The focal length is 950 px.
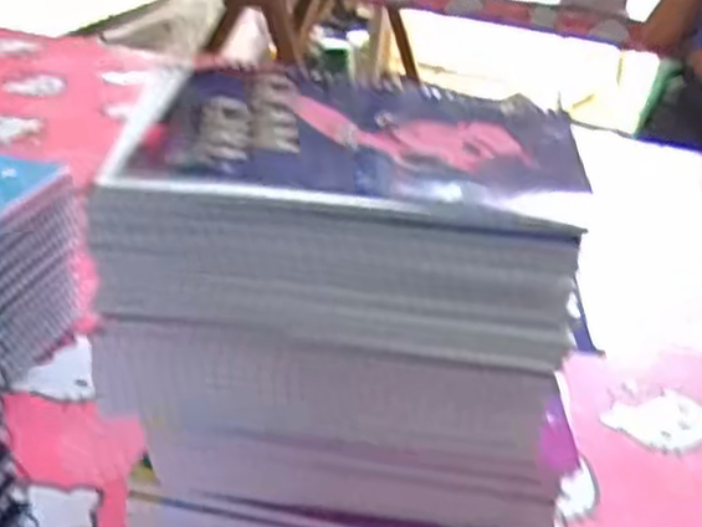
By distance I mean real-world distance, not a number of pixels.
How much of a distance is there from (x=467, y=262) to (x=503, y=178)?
0.167 ft

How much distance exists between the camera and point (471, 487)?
453 millimetres

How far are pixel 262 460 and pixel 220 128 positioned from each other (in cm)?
15.7

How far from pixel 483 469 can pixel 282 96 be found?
0.21m

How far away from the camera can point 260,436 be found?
1.467ft

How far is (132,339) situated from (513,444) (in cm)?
17.8

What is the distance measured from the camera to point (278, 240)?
381mm

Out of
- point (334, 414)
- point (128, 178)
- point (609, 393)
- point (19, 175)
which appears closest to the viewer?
point (128, 178)

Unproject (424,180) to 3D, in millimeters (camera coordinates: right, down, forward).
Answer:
(31, -35, 399)

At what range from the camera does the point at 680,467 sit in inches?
24.45

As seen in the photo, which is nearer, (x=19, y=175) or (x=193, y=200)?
(x=193, y=200)

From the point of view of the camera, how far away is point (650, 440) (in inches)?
25.33

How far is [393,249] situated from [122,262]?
0.358 ft

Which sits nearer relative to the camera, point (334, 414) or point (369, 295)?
point (369, 295)

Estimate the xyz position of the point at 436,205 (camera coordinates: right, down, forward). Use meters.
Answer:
(0.034, -0.023, 0.381)

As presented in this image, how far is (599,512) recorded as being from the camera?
1.892ft

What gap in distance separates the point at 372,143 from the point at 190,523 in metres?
0.21

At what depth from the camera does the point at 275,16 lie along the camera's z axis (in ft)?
7.42

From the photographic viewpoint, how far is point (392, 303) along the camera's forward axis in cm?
39.1

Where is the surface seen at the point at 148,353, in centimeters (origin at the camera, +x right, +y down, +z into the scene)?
(-8.8, 3.9, 41.3)

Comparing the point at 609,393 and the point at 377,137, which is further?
the point at 609,393

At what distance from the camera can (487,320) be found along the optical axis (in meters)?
0.39

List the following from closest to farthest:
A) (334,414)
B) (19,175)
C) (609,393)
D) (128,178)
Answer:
(128,178)
(334,414)
(19,175)
(609,393)
